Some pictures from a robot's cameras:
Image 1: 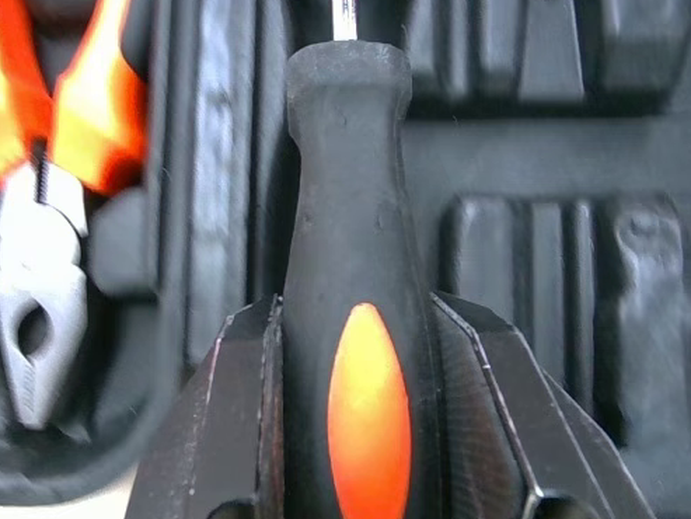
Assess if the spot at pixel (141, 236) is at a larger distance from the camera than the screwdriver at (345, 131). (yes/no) Yes
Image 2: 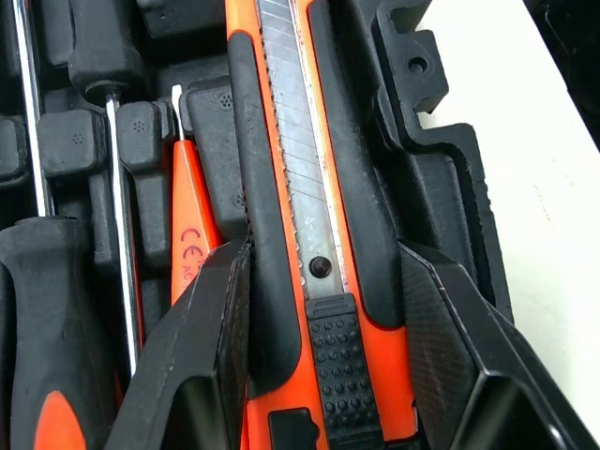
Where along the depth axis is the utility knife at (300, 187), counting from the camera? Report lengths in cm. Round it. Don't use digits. Ten centimetres
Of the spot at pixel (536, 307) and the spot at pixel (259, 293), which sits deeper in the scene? The spot at pixel (536, 307)
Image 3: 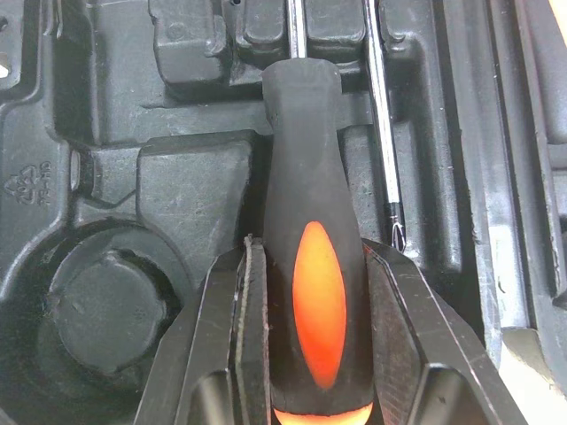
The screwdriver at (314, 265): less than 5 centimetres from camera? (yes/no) No
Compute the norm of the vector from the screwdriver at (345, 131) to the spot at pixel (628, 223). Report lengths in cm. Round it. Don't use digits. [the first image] Seven centimetres
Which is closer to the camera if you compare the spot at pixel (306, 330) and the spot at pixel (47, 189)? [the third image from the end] The spot at pixel (306, 330)
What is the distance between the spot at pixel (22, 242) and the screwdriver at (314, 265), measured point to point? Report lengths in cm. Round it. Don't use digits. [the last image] Nine centimetres
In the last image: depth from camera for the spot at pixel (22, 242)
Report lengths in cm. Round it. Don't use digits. Eleven centimetres
